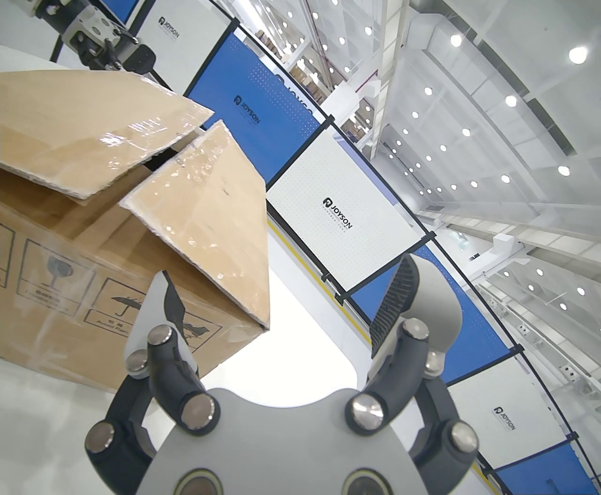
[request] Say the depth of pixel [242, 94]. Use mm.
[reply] around 2411 millimetres
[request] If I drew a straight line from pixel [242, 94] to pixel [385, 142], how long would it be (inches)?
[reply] around 235.4 inches
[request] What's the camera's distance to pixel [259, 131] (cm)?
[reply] around 246.6 centimetres
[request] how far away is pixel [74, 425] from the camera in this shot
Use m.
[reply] around 0.167 metres
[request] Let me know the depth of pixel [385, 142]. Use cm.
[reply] around 701.0 centimetres
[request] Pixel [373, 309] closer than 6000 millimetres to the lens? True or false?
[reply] true
